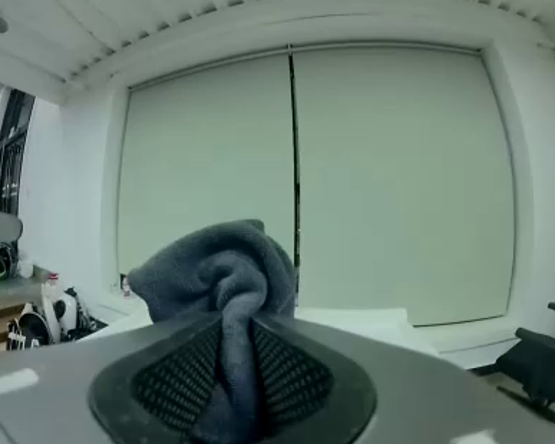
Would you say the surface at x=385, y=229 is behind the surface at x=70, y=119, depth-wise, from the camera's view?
no

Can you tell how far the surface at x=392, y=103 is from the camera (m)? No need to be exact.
1.4

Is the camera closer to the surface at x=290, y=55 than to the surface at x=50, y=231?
yes

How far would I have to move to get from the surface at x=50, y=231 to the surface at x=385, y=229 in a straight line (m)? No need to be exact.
3.3

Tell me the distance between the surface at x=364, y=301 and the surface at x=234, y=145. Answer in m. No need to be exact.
1.4

